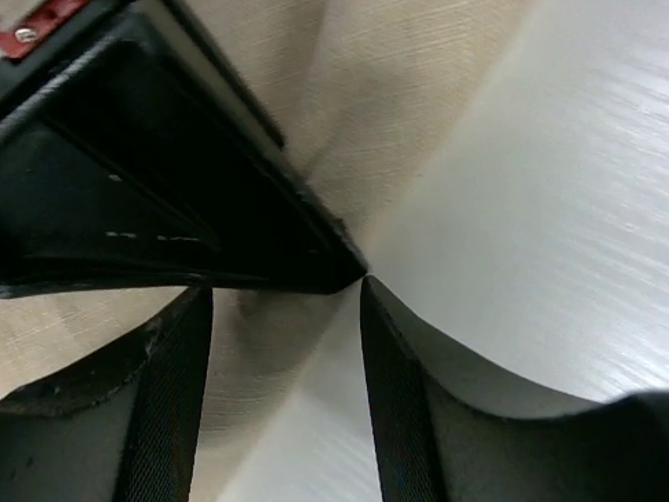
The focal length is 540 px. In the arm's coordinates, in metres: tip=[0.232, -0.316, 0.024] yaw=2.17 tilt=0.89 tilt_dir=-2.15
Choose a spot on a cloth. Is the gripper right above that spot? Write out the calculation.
Cloth: pixel (364, 7)
Where the gripper would land: (301, 279)
Gap right in the picture: about 0.021 m
Gap up in the picture: about 0.074 m
Picture right, in the arm's axes = (cos(yaw), sin(yaw)) = (cos(2.17), sin(2.17)) = (-0.564, 0.826)
Picture up, in the arm's axes = (-sin(yaw), cos(yaw)) = (-0.826, -0.564)
Move = gap right * picture right + gap up * picture up = 0.021 * (-0.564, 0.826) + 0.074 * (-0.826, -0.564) = (-0.073, -0.024) m
Goal = tip + move = (0.232, -0.316) + (-0.073, -0.024) = (0.159, -0.340) m
Distance to move = sqrt((-0.073)^2 + (-0.024)^2) = 0.077 m
Lined up (within 0.02 m)? 0.077 >= 0.02, so no
